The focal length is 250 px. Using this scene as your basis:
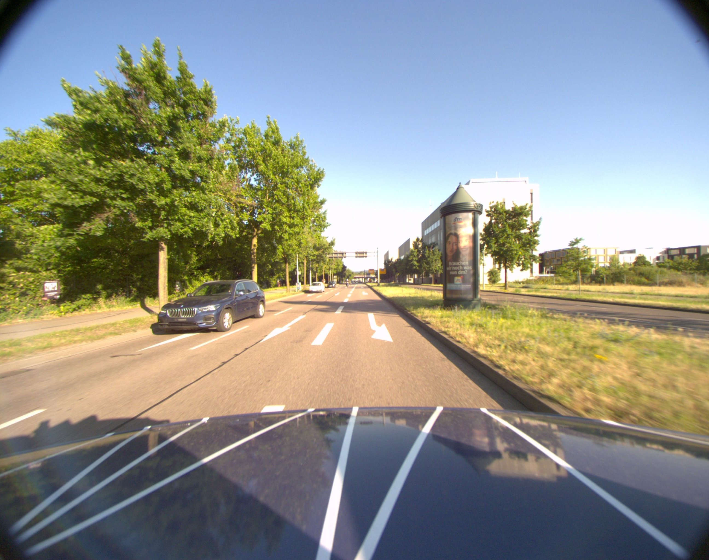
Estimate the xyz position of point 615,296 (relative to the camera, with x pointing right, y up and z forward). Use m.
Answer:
(20.80, -1.09, 20.00)

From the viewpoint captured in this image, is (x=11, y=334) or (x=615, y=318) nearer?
(x=11, y=334)

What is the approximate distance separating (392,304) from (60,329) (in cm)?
1443

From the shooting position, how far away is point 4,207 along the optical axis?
531 inches

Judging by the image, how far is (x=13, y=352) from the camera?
21.6 ft

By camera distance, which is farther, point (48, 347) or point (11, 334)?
point (11, 334)

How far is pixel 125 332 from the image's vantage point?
8818mm

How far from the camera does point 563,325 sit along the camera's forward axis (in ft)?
23.4

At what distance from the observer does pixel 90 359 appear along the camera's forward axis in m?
6.14

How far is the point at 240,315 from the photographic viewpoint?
9.22 metres

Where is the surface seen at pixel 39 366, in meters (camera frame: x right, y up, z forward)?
(-7.04, -1.86, 5.54)

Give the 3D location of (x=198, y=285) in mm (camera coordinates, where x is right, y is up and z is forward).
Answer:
(-13645, -193, 21532)

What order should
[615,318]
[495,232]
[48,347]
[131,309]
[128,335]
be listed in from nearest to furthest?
[48,347]
[128,335]
[615,318]
[131,309]
[495,232]

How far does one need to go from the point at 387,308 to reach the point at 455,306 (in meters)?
4.57

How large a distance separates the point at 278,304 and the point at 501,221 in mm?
25887

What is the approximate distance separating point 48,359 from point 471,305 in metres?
12.5

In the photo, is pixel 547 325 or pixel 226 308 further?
pixel 226 308

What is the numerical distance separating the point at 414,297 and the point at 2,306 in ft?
62.5

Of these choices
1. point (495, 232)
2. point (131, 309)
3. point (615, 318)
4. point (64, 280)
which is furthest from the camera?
point (495, 232)

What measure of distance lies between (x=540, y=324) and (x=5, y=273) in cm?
1915

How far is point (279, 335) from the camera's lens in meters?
7.90

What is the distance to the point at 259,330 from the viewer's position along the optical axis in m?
8.90

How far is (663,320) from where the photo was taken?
9.89 meters
